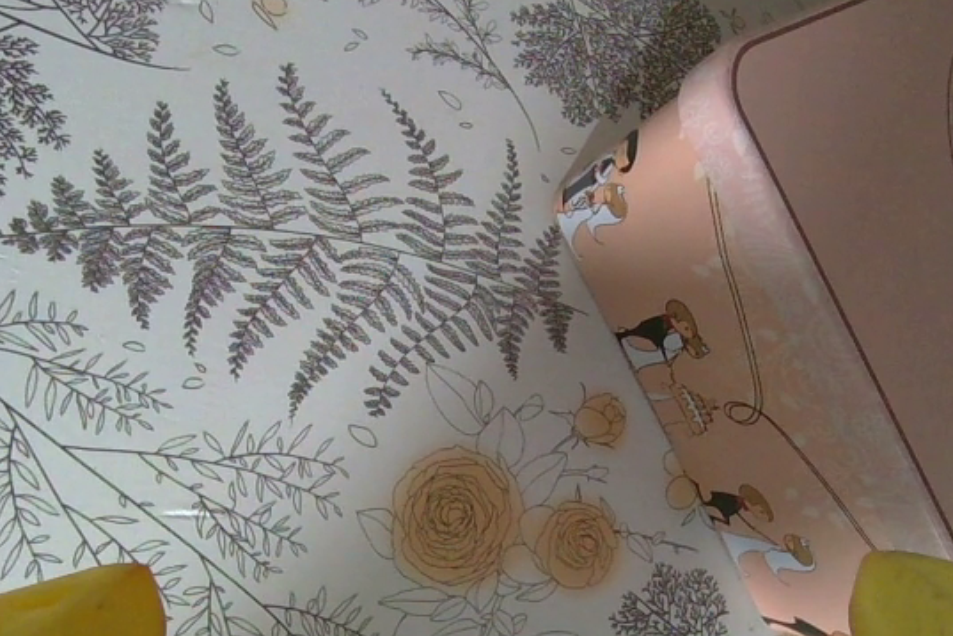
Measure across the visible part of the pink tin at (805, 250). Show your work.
Real size ≈ 18.0 cm
Opposite edges: (805, 16), (805, 631)
Apparent size = 631 − 16 = 615 px
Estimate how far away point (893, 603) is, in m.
0.085
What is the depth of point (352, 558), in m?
0.187
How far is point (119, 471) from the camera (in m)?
0.169
